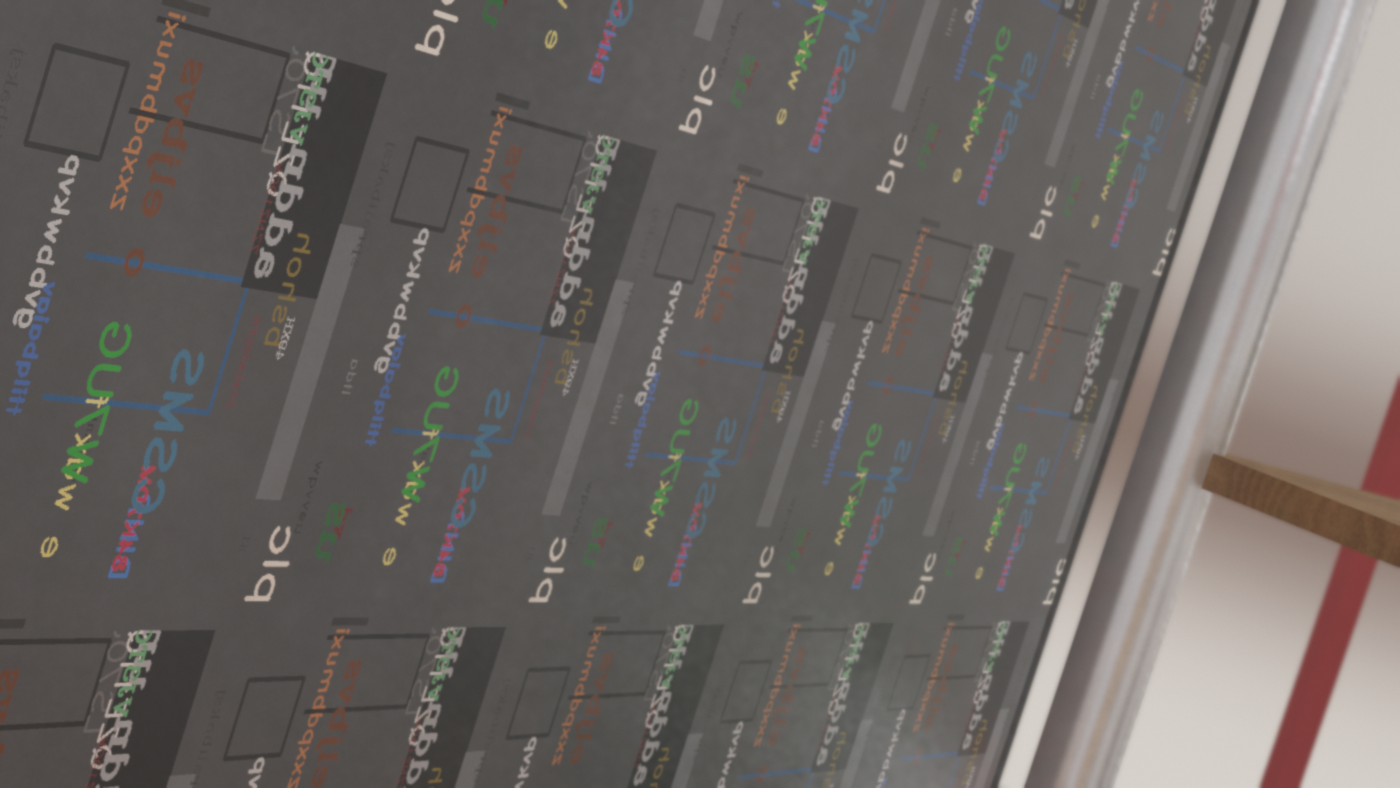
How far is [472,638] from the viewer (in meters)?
0.659

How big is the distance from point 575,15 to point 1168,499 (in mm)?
183

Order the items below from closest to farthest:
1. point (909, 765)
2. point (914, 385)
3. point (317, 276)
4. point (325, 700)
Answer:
1. point (317, 276)
2. point (325, 700)
3. point (914, 385)
4. point (909, 765)

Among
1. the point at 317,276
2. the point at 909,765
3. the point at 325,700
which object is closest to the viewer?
the point at 317,276

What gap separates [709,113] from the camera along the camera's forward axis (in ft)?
2.217

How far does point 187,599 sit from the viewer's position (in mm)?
564

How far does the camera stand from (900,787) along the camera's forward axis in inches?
35.68

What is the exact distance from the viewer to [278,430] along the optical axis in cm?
57.2

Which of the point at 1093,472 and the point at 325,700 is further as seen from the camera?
the point at 1093,472

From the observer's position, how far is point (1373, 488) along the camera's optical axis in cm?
416.8

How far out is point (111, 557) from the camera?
1.771ft

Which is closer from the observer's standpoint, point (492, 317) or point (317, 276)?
point (317, 276)

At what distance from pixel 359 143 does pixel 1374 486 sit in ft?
12.244

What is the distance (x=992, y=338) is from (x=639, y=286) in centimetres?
20.7

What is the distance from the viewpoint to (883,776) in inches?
35.11

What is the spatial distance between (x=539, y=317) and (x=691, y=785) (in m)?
0.182

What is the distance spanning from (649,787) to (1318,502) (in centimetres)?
18.4

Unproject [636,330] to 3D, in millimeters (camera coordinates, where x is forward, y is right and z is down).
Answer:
(679, -14, -14)

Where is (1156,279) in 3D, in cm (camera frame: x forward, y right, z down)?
(95.8, 14.0, -3.5)

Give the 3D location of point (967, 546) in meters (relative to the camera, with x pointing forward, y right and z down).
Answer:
(0.891, 0.076, 0.044)

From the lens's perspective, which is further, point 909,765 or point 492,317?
point 909,765

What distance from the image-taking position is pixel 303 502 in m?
0.586

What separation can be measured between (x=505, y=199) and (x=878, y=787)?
327 millimetres
